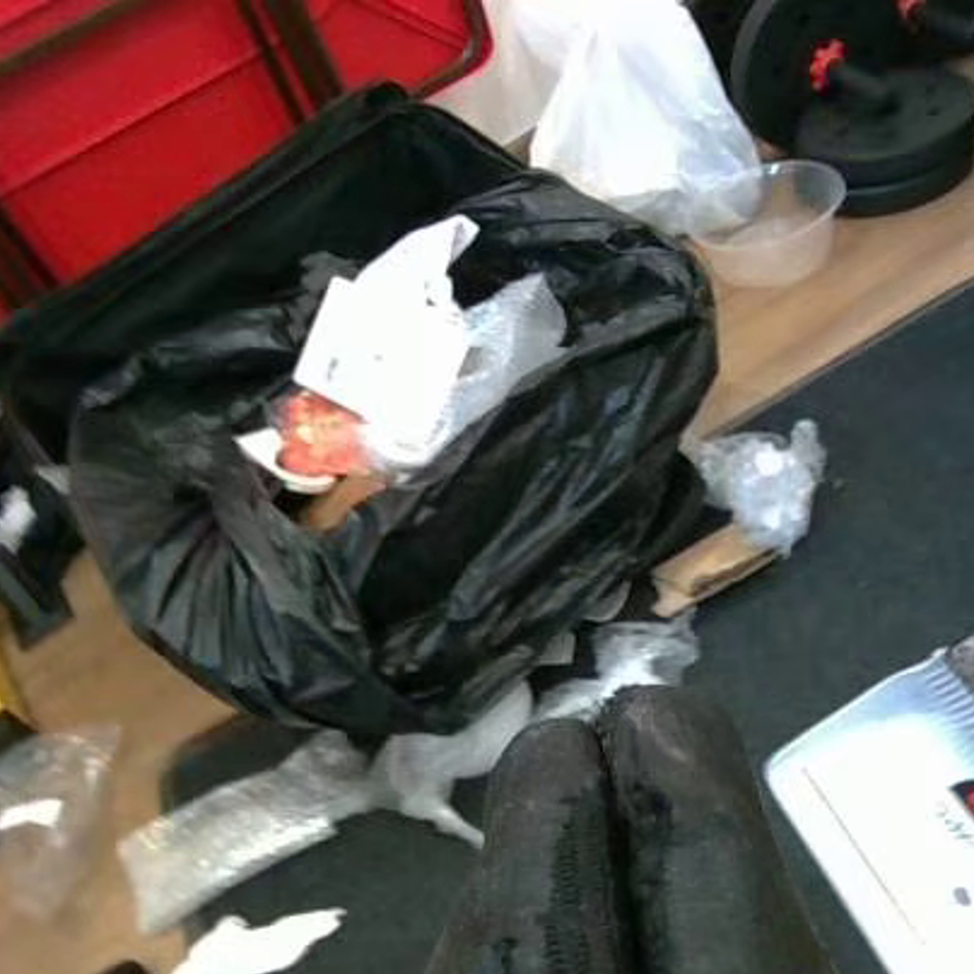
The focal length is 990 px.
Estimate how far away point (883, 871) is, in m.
0.616
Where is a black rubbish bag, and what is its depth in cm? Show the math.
Position in the image: (386, 625)
Edge pixels: (118, 600), (663, 240)
Span in pixels = √((663 - 118)² + (600 - 240)²) = 653 px
True span ≈ 49.1 cm
Distance from the camera = focal length · true span / span in pixels = 990 · 49.1 / 653 = 74.4 cm
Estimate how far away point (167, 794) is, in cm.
86.0
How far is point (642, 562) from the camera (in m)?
0.798
